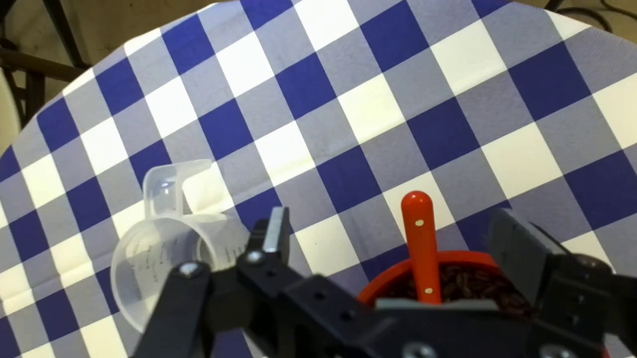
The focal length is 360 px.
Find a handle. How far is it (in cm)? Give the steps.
Pixel: (416, 205)
Edge pixels: (408, 249), (436, 246)
Span in pixels = √((436 - 408)² + (249 - 246)²) = 28 px
True span ≈ 1.6 cm
Distance from the camera = focal length · true span / span in pixels = 360 · 1.6 / 28 = 20.6 cm
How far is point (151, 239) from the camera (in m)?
0.281
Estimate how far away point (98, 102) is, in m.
0.360
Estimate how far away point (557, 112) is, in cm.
26.6
